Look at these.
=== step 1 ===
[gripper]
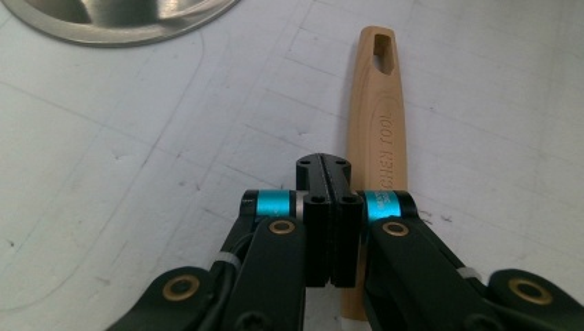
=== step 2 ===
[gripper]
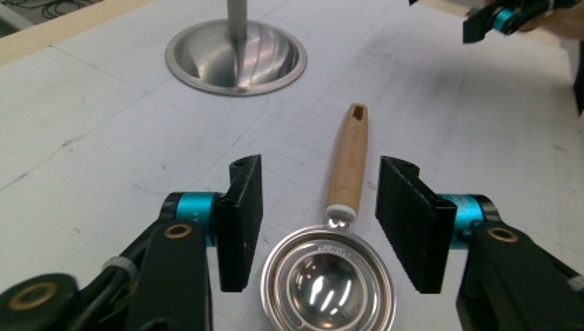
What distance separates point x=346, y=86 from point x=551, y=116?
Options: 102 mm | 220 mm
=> 220 mm
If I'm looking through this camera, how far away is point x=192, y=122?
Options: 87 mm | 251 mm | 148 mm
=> 251 mm
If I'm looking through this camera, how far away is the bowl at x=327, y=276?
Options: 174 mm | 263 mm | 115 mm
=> 174 mm
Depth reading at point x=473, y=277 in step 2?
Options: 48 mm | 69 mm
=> 69 mm
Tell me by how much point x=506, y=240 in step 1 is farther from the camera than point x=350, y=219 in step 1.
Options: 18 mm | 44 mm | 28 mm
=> 44 mm
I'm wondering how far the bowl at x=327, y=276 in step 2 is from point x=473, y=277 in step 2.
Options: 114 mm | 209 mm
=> 114 mm
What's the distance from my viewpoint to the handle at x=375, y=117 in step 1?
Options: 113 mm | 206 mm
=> 113 mm
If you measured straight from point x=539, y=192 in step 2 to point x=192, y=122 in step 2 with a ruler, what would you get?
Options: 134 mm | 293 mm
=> 293 mm
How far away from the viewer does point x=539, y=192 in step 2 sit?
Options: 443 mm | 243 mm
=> 243 mm
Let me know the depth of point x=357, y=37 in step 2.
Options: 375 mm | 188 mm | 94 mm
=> 375 mm
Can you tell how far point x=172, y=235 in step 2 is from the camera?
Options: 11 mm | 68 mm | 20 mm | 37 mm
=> 68 mm
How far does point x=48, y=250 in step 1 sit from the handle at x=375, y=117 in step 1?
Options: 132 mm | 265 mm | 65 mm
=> 132 mm
